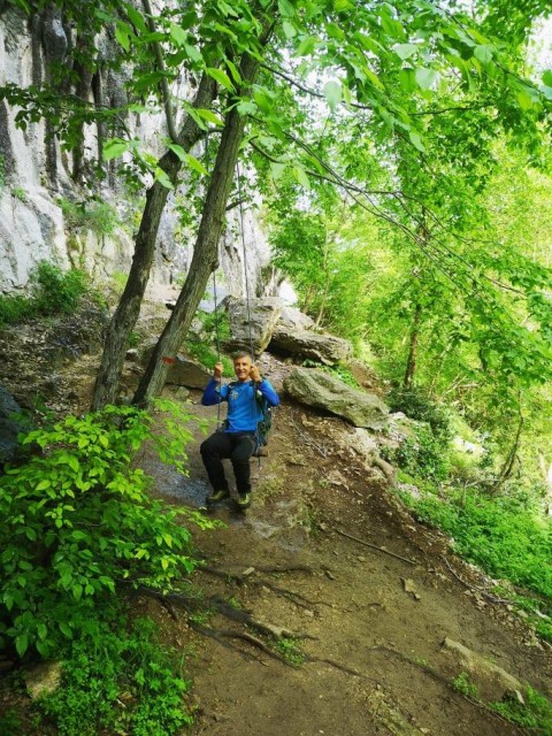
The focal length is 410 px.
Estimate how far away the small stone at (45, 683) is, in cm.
269.1
